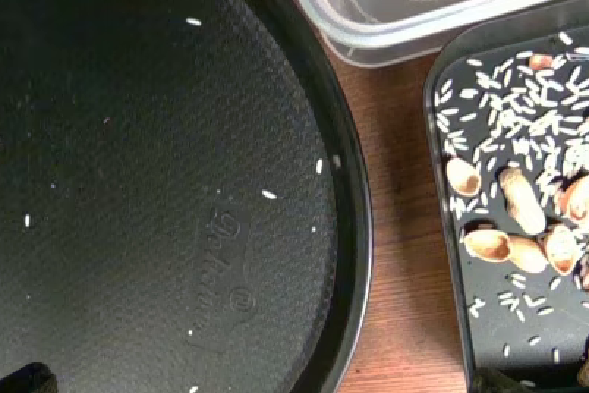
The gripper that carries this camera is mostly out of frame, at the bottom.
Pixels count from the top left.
distance from camera to the round tray located at [87, 173] in cm? Tell me briefly.
Approximately 25.3 cm.

how far do my fingers have to go to hit the black rectangular tray located at [435, 128], each way
(in cm) Reply in plain English.
7.8 cm right, 1.9 cm up and 13.8 cm forward, relative to the hand.

Does the direction the gripper faces take it within 5 cm of the round tray located at [87, 173]? True or false?
False

